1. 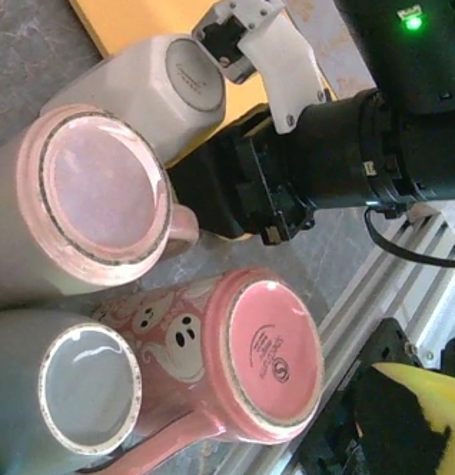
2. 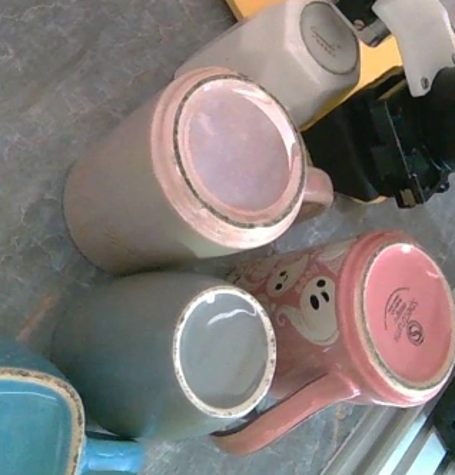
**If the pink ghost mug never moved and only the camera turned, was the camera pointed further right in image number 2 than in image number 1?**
no

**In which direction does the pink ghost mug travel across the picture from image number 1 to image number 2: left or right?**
right

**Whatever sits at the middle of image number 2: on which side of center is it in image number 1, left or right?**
left

